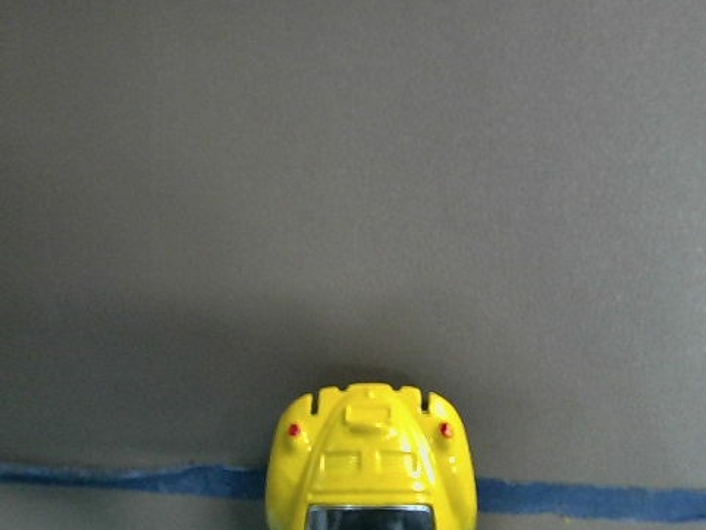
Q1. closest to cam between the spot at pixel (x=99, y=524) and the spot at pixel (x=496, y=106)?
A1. the spot at pixel (x=496, y=106)

